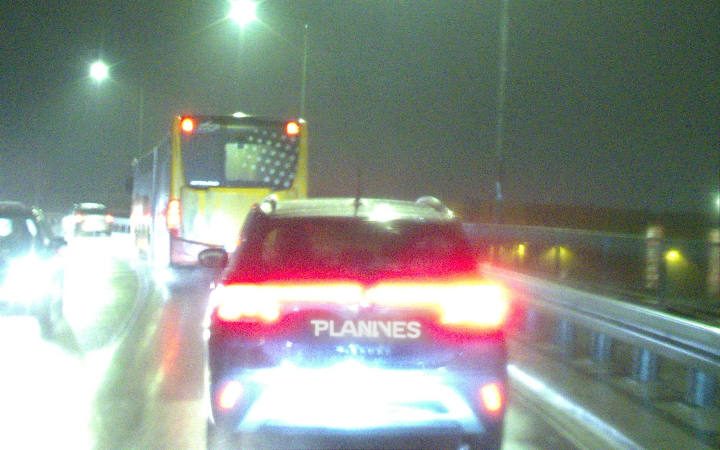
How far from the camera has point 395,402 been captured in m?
6.22

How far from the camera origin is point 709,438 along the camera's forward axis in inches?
314

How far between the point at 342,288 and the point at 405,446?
83 cm

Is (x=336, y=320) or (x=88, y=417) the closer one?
(x=336, y=320)

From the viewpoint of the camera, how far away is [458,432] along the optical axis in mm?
6297

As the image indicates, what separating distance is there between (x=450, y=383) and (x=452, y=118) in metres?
1.30

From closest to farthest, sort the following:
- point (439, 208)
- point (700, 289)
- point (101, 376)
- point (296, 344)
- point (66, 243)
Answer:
point (296, 344), point (439, 208), point (101, 376), point (66, 243), point (700, 289)

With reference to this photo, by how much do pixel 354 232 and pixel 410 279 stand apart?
0.36m

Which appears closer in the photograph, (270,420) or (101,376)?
(270,420)

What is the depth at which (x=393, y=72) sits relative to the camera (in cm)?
629

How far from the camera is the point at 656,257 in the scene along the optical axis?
18730 millimetres

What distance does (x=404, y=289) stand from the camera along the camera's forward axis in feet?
20.7

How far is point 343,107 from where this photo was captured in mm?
6366

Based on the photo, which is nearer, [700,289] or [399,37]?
[399,37]

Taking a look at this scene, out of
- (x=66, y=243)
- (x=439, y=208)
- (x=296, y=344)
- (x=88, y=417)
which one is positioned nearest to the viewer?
(x=296, y=344)

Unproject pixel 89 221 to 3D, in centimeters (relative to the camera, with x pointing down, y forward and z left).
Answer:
(6, 5667, 1184)

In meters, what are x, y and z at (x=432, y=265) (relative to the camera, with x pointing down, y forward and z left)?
(0.22, 6.36, -0.37)

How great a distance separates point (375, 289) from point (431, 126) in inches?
33.1

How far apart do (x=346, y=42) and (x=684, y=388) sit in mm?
5237

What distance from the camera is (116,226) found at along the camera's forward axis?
186 feet

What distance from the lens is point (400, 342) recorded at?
20.7ft

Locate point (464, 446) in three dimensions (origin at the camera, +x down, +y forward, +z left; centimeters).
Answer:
(111, 632, -52)

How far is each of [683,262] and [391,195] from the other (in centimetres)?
1190
